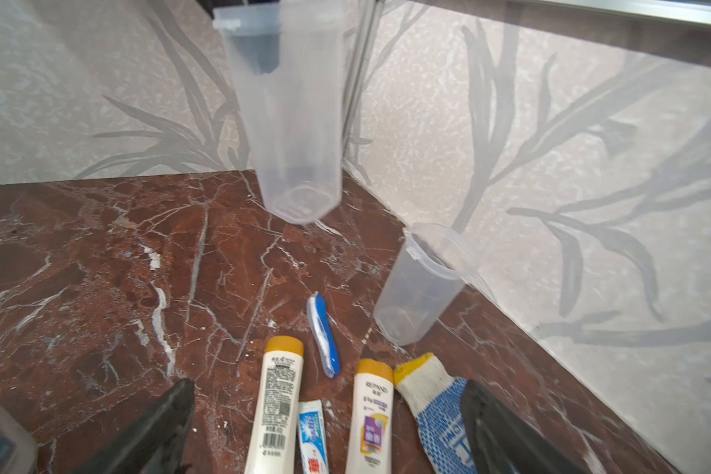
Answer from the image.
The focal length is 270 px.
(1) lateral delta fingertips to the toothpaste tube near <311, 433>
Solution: 1.4 cm left
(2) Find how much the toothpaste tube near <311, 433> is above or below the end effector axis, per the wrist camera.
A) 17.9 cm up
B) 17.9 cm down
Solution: B
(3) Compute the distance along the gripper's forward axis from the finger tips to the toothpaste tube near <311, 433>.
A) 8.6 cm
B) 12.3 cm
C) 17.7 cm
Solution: A
